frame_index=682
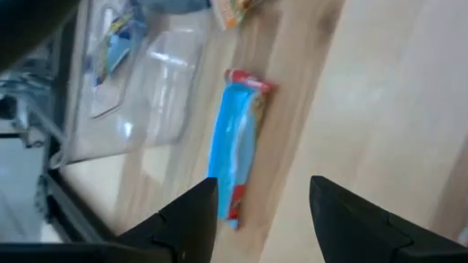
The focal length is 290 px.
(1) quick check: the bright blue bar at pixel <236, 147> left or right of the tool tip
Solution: My answer: left.
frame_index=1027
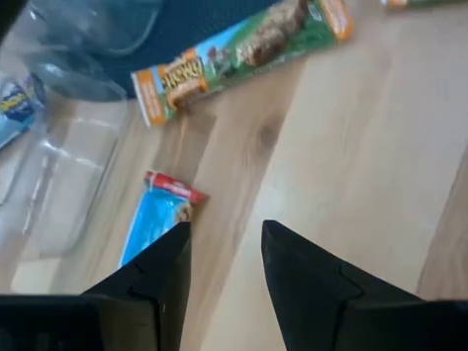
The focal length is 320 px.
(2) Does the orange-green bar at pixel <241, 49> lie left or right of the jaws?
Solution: Looks like right.
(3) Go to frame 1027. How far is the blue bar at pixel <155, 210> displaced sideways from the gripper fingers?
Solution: 3.7 centimeters to the left, roughly.
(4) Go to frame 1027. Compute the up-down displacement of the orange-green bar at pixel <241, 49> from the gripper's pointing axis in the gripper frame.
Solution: Target offset 6.4 centimeters up.
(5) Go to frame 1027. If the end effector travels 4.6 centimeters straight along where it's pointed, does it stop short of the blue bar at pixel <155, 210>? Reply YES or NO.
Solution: YES.
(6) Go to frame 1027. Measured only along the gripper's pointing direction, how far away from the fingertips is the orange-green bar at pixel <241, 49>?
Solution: 11.0 centimeters.
